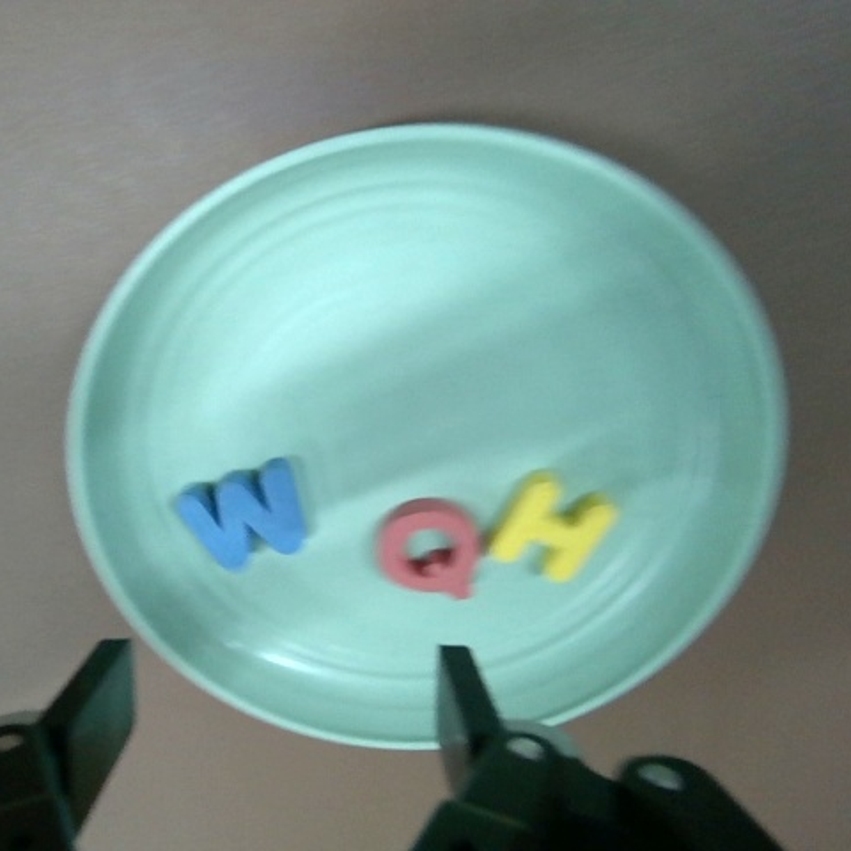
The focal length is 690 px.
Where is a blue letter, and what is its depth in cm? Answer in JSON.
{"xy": [245, 509], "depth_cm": 21.6}
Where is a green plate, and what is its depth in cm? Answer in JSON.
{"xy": [447, 311], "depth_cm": 19.3}
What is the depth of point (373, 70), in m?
0.174
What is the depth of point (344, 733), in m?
0.233
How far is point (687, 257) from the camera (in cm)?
17.0
